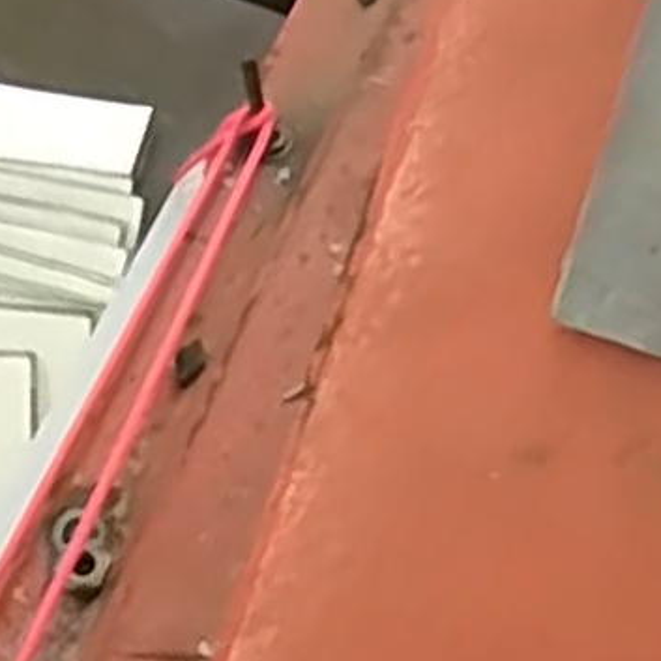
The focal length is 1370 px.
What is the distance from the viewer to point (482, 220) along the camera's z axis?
0.279 meters

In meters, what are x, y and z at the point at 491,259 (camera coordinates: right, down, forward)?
(0.032, -0.014, 0.278)

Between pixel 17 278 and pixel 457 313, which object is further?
pixel 17 278

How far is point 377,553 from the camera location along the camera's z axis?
0.902ft

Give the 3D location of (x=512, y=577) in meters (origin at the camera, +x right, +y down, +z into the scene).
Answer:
(0.033, 0.046, 0.273)

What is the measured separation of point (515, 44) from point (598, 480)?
0.087m

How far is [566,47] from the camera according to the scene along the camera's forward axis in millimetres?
278

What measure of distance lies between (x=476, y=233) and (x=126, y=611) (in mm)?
142

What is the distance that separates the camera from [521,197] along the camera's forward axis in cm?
27.8

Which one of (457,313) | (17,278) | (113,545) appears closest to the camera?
(457,313)

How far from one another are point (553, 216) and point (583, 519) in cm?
5.8

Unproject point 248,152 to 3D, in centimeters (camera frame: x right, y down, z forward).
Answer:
(-2.7, -5.8, 44.4)

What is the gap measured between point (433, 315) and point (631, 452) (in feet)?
0.146

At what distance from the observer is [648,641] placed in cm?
26.9

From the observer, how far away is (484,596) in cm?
27.3

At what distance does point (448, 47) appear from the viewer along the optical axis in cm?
28.6

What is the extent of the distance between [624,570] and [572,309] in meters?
0.049

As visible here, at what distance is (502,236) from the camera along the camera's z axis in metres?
0.278

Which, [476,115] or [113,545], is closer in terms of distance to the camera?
[476,115]

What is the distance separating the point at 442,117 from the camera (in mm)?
283

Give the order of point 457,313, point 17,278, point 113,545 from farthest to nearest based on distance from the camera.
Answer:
point 17,278 > point 113,545 > point 457,313
